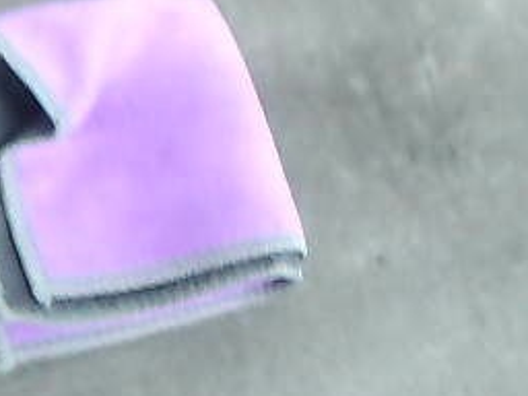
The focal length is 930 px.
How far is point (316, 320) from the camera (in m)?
0.370
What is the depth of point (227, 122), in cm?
37.1
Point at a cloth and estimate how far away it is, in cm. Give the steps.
Pixel: (104, 170)
Opposite edges: (60, 0), (148, 333)
Size in pixels = sqrt((148 - 60)^2 + (333 - 0)^2) = 344 px
True size: about 12.7 cm
Depth = focal length * true size / size in pixels = 930 * 12.7 / 344 = 34.3 cm
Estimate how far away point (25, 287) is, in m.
0.311
